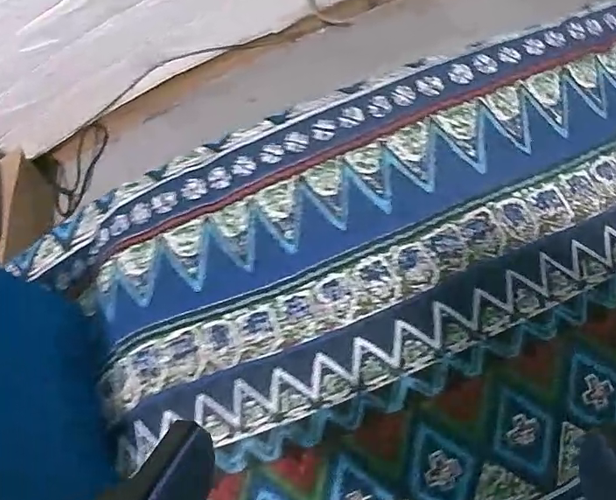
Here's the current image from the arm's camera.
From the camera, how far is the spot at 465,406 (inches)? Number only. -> 8.0
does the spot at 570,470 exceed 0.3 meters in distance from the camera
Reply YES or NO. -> NO.
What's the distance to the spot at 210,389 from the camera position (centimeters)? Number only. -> 22.0
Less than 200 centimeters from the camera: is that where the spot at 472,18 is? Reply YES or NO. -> YES.
